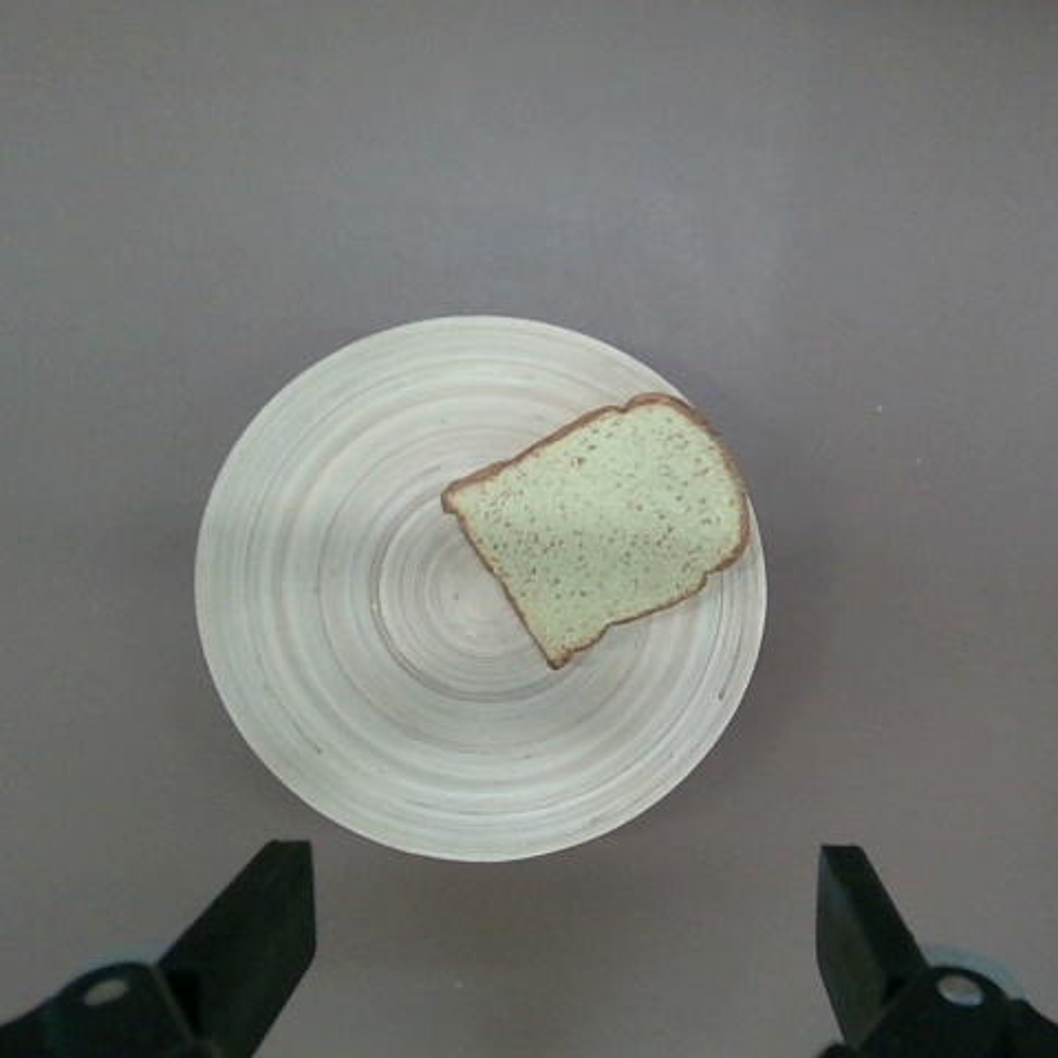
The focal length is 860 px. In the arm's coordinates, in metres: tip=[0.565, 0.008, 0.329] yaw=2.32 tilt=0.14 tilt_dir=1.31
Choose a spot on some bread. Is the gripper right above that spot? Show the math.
Bread: pixel (609, 519)
Where the gripper would land: (561, 540)
Offset right in the image ≈ 0.025 m
Offset up in the image ≈ 0.012 m
Image right, in the arm's axes = (cos(yaw), sin(yaw)) = (cos(2.32), sin(2.32)) = (-0.681, 0.732)
Image up, in the arm's axes = (-sin(yaw), cos(yaw)) = (-0.732, -0.681)
Move = offset right · image right + offset up · image up = 0.025 · (-0.681, 0.732) + 0.012 · (-0.732, -0.681) = (-0.026, 0.010) m
Goal = tip + move = (0.565, 0.008) + (-0.026, 0.010) = (0.539, 0.018) m
Distance to move = √((-0.026)² + 0.010²) = 0.028 m
Lined up (within 0.02 m)? 0.028 ≥ 0.02, so no
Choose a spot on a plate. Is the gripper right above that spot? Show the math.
Plate: pixel (380, 673)
Where the gripper would land: (561, 540)
Offset right in the image ≈ -0.105 m
Offset up in the image ≈ -0.078 m
Image right, in the arm's axes = (cos(yaw), sin(yaw)) = (cos(2.32), sin(2.32)) = (-0.681, 0.732)
Image up, in the arm's axes = (-sin(yaw), cos(yaw)) = (-0.732, -0.681)
Move = offset right · image right + offset up · image up = -0.105 · (-0.681, 0.732) + (-0.078) · (-0.732, -0.681) = (0.129, -0.024) m
Goal = tip + move = (0.565, 0.008) + (0.129, -0.024) = (0.694, -0.016) m
Distance to move = √(0.129² + (-0.024)²) = 0.131 m
Lined up (within 0.02 m)? 0.131 ≥ 0.02, so no
